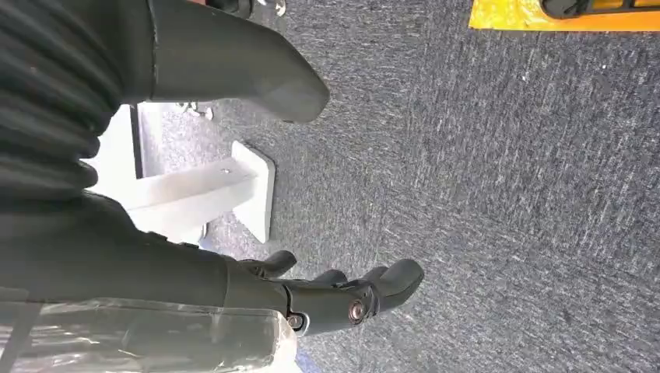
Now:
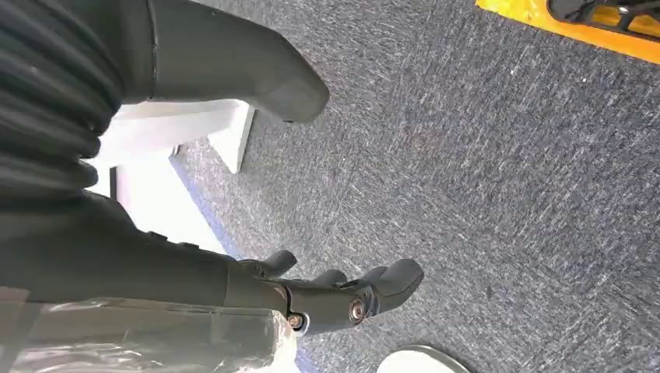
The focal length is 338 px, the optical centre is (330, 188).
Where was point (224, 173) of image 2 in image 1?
[254, 245]
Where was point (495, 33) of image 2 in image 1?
[496, 46]
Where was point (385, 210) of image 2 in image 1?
[425, 248]
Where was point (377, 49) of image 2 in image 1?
[383, 90]
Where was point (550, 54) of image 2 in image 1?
[559, 51]
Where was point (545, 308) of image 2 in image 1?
[642, 323]
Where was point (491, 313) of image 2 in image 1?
[577, 341]
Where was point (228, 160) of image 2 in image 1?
[256, 230]
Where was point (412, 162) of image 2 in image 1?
[443, 190]
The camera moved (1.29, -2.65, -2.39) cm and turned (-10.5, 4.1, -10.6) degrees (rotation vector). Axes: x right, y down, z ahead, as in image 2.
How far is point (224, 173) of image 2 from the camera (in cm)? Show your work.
Match in image 1: (254, 245)
Lens distortion: small
Corrected for the turn = (254, 245) rotated by (10.5, -4.1, 10.6) degrees = (226, 166)
Shift in y = 166 - 173 = -7 px, too small to triangulate
Depth ≈ 132.3 cm
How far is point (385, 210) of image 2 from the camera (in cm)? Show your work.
Match in image 1: (425, 248)
Lens distortion: small
Corrected for the turn = (425, 248) rotated by (10.5, -4.1, 10.6) degrees = (391, 199)
Shift in y = 199 - 210 = -11 px
Pixels from centre = 199 - 188 = 11 px
Depth = (focal length · move down - pixels from centre · move ahead) / shift = (338 · (-2.65) - 11 · (-2.39)) / (-11) = (-895.7 - (-26.29)) / (-11) = -869.41 / (-11) = 79.0 cm
